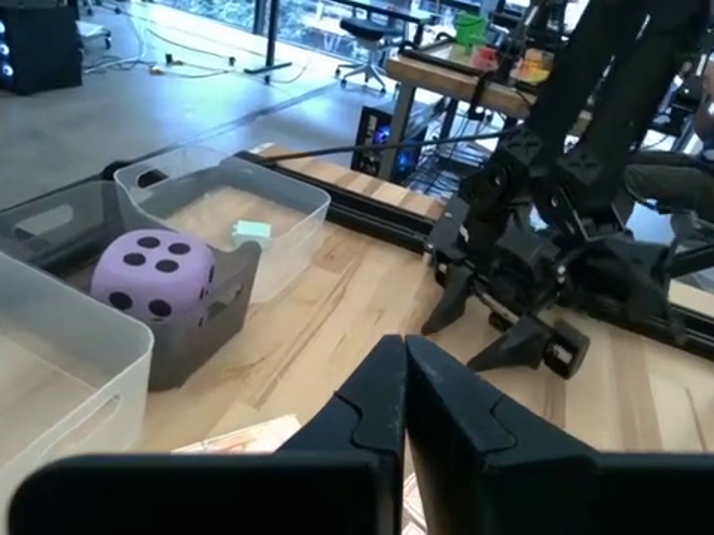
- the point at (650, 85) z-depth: 41.7 centimeters
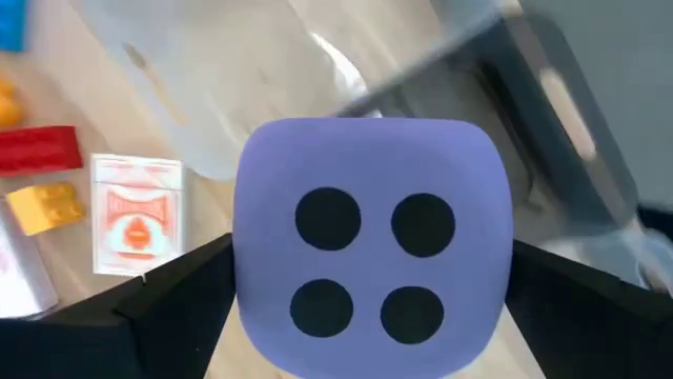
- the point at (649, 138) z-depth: 26.4 centimeters
